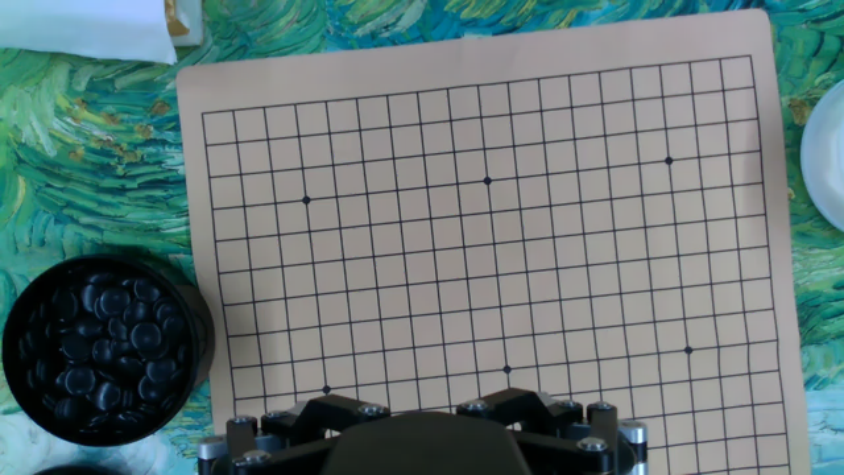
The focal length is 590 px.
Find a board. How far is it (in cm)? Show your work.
Location: (491, 205)
Edge pixels: (203, 295), (789, 240)
Apparent size = √((789 - 203)² + (295 - 240)²) = 589 px
Physical size ≈ 44.0 cm
Depth = focal length · physical size / apparent size = 590 · 44.0 / 589 = 44.1 cm
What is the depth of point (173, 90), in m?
0.44
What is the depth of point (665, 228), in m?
0.45
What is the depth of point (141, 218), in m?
0.44
